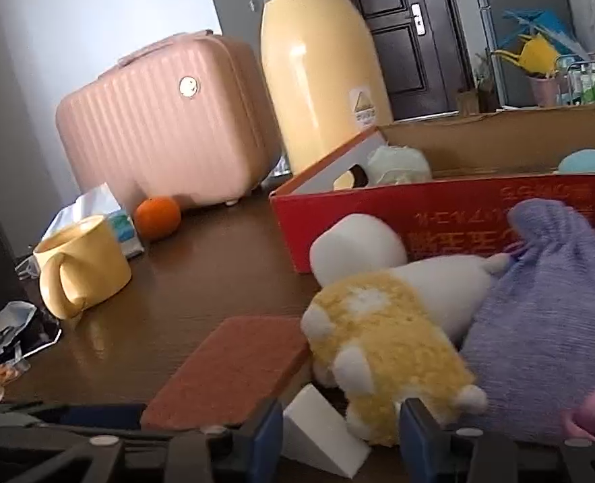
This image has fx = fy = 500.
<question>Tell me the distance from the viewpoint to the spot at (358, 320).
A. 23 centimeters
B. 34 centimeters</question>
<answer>A.</answer>
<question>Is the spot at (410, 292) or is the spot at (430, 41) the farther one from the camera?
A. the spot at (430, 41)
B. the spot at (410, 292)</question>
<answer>A.</answer>
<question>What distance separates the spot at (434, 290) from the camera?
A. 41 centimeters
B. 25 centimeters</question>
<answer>B.</answer>
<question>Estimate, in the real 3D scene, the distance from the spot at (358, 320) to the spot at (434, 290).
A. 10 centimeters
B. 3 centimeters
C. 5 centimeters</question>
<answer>C.</answer>
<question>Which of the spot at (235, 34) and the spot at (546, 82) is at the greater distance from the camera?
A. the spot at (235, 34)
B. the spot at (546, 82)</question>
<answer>A.</answer>
